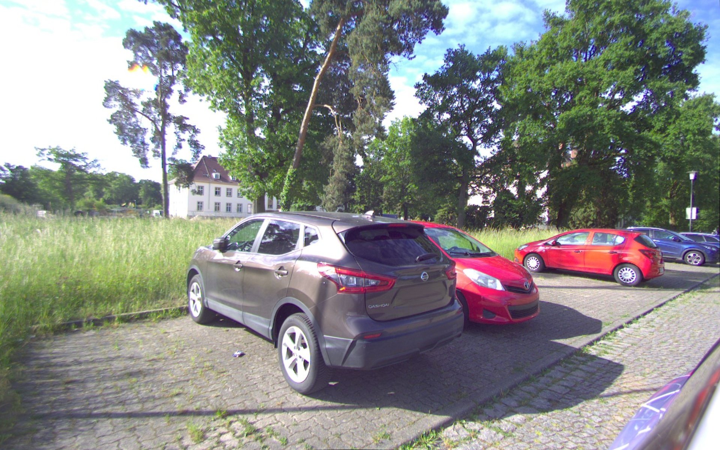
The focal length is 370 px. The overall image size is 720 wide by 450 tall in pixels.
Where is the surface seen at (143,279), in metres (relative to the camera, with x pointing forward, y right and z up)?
(6.04, -3.44, -0.92)

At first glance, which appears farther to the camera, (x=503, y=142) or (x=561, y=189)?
(x=503, y=142)

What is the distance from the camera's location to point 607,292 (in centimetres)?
860

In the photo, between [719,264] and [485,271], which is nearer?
[485,271]

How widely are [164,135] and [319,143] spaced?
875 inches

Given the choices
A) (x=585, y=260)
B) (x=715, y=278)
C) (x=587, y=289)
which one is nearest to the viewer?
(x=587, y=289)

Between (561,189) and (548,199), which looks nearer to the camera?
(561,189)

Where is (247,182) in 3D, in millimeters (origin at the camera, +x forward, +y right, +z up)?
(29913, -8666, 2942)

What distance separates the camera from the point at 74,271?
6082 millimetres

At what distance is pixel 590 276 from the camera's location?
36.3ft

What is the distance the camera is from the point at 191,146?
42.1 meters

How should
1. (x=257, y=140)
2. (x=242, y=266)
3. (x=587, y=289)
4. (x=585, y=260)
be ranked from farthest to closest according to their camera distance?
(x=257, y=140)
(x=585, y=260)
(x=587, y=289)
(x=242, y=266)

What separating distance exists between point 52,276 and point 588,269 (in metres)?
12.6

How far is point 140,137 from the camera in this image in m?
41.2

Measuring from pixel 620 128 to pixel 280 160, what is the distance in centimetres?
3020

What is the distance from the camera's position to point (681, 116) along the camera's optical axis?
32753 mm

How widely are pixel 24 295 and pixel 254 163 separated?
27343 millimetres

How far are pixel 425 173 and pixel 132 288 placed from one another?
31.4 metres

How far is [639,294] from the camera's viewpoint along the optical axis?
28.6 ft

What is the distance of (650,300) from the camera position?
7677mm

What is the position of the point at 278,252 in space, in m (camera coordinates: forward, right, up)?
(4.07, -0.84, -0.33)

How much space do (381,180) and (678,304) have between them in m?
49.8

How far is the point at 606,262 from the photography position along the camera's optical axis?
10.5m
